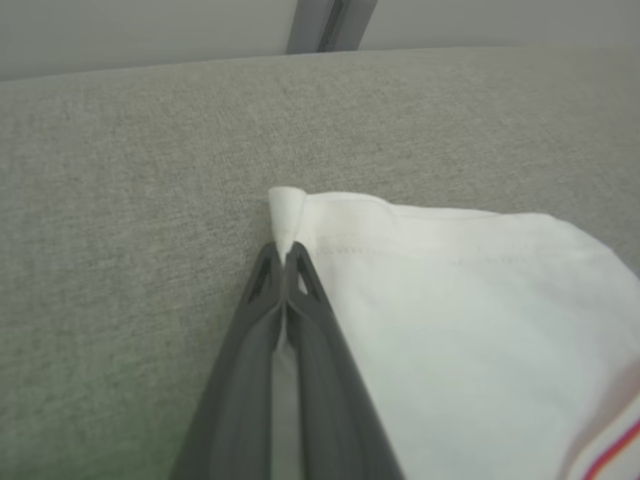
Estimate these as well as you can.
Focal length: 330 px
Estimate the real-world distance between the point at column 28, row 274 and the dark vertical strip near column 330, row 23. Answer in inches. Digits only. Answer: 17.3
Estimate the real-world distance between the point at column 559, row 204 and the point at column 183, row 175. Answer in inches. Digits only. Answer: 6.5
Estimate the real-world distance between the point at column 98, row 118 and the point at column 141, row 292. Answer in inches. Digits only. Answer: 3.2
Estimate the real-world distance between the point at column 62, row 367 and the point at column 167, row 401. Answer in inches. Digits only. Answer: 1.2
